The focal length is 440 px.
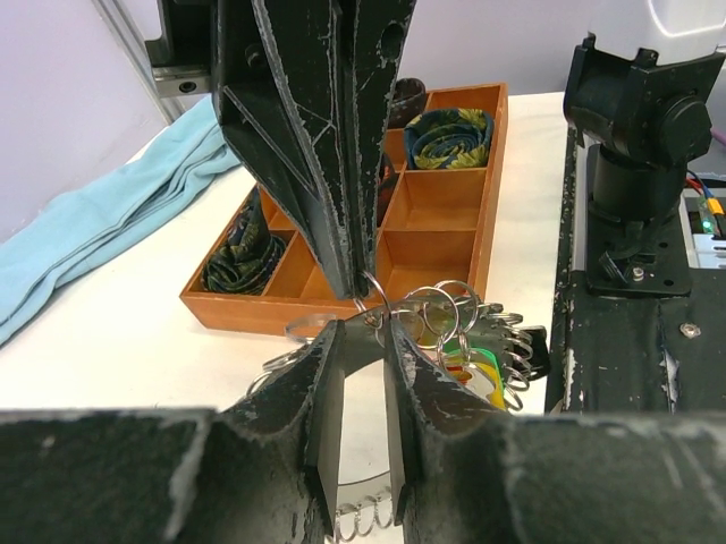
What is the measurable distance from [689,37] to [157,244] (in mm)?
554

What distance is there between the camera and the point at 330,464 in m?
0.09

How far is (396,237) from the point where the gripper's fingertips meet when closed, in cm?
24.3

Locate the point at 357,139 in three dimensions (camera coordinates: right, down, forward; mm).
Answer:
(-3, -37, 126)

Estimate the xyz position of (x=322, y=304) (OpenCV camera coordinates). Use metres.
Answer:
(-0.036, 0.026, 0.343)

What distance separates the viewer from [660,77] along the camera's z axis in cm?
26.6

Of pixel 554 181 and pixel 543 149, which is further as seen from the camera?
pixel 543 149

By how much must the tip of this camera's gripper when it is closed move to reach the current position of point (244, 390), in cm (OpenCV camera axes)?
(-10.2, 8.0, 21.7)

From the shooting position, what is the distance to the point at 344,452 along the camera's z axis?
1.008 feet

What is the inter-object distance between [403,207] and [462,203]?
0.193 ft

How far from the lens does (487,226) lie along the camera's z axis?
14.74 inches

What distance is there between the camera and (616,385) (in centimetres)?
28.8

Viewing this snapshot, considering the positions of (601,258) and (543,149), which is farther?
(543,149)

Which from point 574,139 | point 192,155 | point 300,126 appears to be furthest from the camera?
point 192,155

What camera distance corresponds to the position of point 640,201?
342 millimetres

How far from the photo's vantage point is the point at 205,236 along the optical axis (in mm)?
540

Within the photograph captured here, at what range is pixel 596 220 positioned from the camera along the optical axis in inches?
14.89

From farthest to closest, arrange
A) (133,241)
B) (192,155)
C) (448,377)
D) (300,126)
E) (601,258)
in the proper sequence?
(192,155)
(133,241)
(601,258)
(300,126)
(448,377)

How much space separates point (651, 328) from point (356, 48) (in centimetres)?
29.6

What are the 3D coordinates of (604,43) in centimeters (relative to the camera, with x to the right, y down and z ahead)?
(15.5, -15.1, 29.0)

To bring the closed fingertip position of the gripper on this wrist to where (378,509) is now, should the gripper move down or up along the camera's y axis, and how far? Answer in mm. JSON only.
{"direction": "down", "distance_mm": 131}

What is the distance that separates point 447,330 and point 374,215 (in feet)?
0.19

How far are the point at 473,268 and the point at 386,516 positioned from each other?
179 mm

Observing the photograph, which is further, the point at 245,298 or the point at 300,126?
the point at 245,298

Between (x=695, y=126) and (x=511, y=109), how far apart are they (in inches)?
12.01

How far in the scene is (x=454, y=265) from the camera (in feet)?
1.27

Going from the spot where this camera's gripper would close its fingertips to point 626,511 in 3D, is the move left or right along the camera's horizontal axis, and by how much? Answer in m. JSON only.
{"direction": "right", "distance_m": 0.020}
